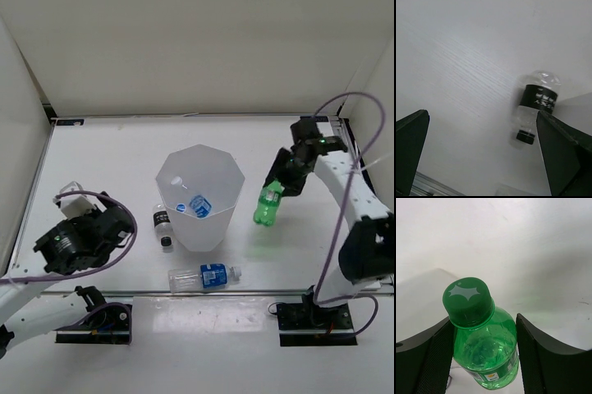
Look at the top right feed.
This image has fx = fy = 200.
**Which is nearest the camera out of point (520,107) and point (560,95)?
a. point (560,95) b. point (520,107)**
b.

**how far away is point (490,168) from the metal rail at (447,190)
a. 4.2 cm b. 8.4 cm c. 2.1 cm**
b.

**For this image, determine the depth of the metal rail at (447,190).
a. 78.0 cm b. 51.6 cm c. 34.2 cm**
c.

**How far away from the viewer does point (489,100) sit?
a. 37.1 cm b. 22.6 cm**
a.

